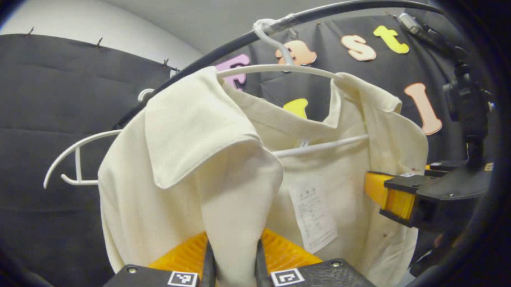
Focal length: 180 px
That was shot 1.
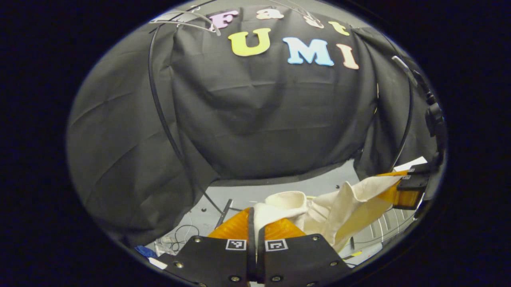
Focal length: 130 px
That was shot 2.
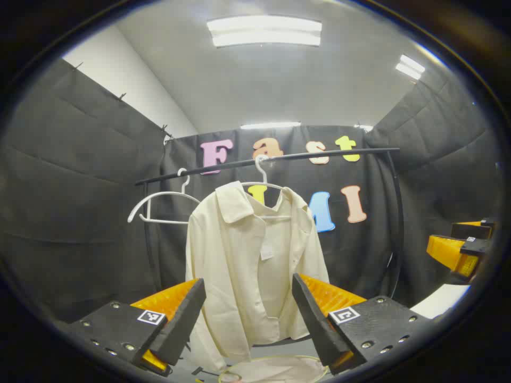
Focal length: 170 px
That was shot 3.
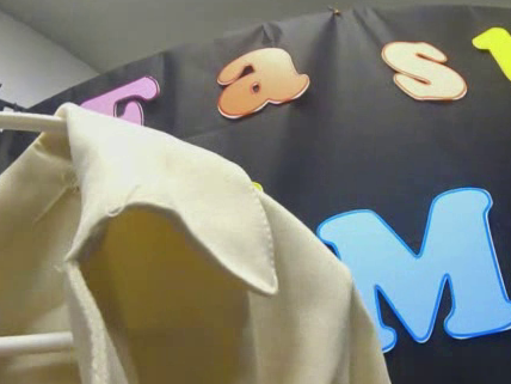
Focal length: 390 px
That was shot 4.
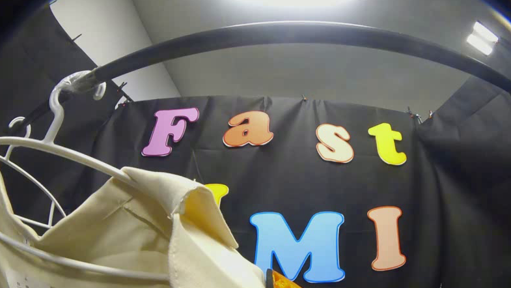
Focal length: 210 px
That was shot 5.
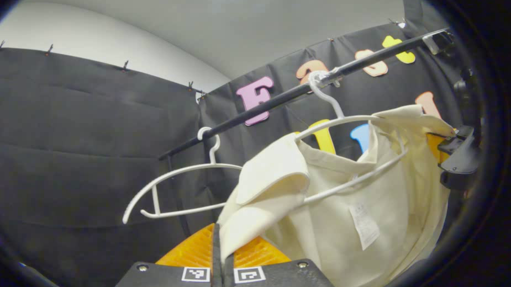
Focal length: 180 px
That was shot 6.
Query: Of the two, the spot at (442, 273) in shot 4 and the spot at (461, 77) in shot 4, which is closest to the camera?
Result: the spot at (442, 273) in shot 4
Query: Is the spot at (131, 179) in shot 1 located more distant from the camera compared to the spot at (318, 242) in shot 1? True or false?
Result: false
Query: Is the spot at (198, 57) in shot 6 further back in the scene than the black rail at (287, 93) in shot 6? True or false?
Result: true
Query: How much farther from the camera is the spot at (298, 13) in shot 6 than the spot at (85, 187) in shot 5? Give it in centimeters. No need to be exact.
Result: 101 cm
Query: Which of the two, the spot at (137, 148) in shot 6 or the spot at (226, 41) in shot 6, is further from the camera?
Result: the spot at (226, 41) in shot 6
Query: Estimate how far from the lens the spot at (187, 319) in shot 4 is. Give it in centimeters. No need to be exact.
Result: approximately 11 cm
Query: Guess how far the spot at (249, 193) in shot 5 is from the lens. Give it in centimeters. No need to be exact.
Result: approximately 77 cm
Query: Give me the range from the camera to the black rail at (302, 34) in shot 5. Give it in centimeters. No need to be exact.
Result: approximately 11 cm
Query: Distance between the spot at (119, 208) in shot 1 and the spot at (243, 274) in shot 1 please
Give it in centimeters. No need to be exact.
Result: approximately 10 cm
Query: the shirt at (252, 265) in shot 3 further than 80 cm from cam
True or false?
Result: false
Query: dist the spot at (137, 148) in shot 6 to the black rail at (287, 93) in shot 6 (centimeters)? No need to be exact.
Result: approximately 83 cm
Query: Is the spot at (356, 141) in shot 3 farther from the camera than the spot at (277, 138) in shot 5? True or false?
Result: true
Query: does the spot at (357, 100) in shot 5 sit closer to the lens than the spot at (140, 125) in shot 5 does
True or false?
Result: false
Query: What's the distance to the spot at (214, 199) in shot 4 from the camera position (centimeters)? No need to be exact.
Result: approximately 12 cm
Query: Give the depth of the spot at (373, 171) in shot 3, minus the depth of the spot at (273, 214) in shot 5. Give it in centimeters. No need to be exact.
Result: 33 cm
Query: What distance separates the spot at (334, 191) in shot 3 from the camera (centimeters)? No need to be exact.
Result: approximately 107 cm
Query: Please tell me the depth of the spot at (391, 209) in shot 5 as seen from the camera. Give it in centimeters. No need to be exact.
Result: approximately 67 cm
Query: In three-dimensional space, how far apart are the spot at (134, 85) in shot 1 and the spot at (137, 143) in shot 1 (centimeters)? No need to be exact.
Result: approximately 110 cm
